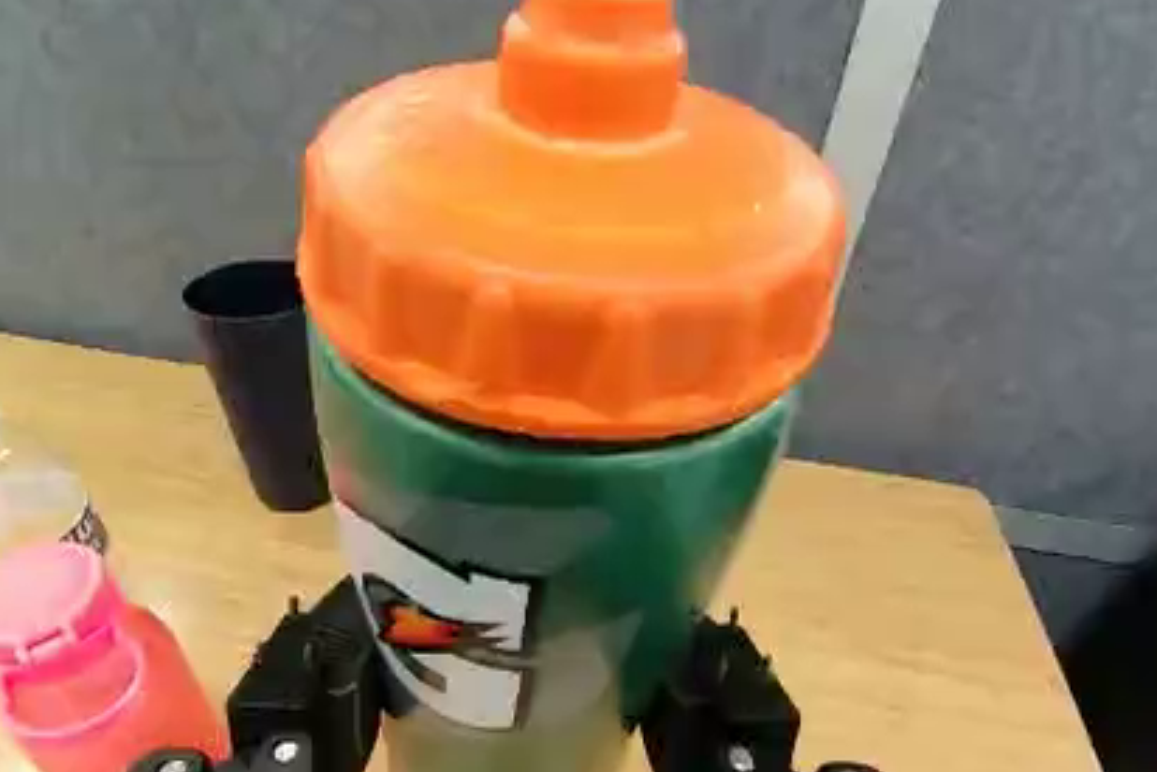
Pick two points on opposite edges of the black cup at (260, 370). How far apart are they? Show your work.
Physical size ≈ 18.0 cm
Edge pixels: (233, 262), (295, 510)
Apparent size = sqrt((295 - 233)^2 + (510 - 262)^2) = 256 px
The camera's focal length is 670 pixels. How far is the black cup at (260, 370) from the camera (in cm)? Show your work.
Depth = focal length * physical size / apparent size = 670 * 18.0 / 256 = 47.1 cm
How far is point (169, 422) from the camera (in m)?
0.604
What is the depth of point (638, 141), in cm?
7.0
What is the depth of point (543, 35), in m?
0.066
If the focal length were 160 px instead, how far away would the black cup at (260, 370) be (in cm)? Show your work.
Depth = focal length * physical size / apparent size = 160 * 18.0 / 256 = 11.2 cm
